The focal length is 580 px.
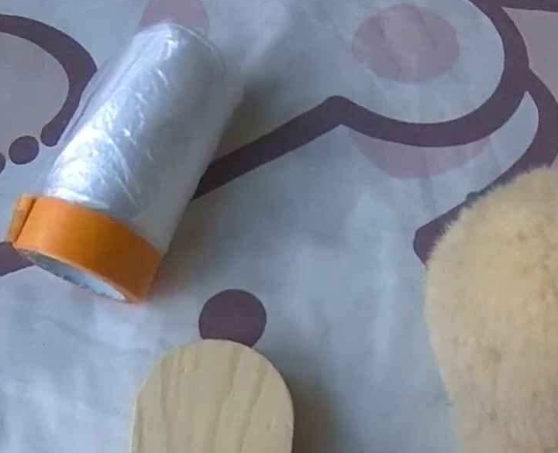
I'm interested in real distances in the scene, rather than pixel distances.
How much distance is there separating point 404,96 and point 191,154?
87 mm

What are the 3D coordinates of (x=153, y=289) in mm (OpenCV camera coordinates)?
(-41, 20, 183)

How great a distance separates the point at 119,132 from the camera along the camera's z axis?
163 millimetres

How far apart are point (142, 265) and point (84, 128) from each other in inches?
1.83

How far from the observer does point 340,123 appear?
20.6cm

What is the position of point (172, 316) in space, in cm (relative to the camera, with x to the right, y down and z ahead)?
(-3.4, 2.9, 18.0)

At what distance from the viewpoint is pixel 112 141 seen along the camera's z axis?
0.532 ft

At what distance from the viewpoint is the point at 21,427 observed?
0.533 ft

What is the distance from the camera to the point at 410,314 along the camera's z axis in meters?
0.184

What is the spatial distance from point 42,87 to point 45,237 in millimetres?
83

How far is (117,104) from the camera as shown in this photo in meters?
0.167

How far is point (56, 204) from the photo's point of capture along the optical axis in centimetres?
15.5

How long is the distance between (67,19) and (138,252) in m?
0.119

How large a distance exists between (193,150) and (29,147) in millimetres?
69

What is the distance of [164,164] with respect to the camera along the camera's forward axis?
168mm

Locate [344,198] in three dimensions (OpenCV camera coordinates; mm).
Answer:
(22, -10, 196)

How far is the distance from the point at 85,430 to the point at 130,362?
0.086ft

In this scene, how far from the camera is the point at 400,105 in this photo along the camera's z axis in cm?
20.9
